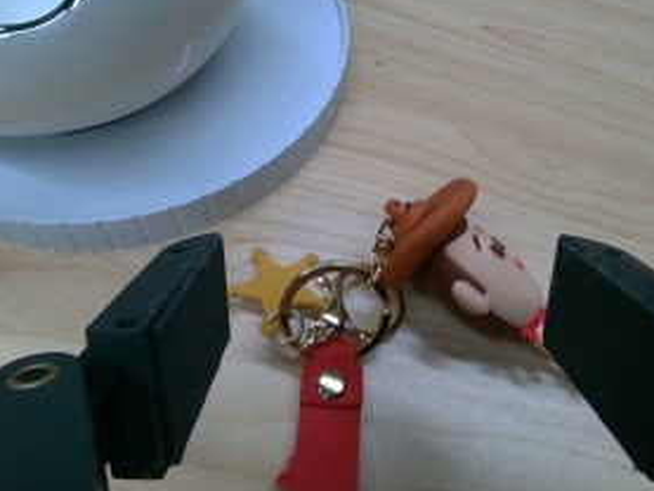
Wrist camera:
The keychain seen at (343,324) has a depth from the camera of 0.14m.
The white stand seen at (201,147) has a depth from the camera of 0.16m.
Measured in 3D, the distance from the white stand seen at (201,147) to the keychain seen at (343,324) is 0.07m.
From the viewpoint of this photo, pixel (506,303) is 0.13m away.
Pixel (15,168) has a depth from the camera of 0.16m.
In this image, the depth of pixel (471,303) is roughly 0.13m.
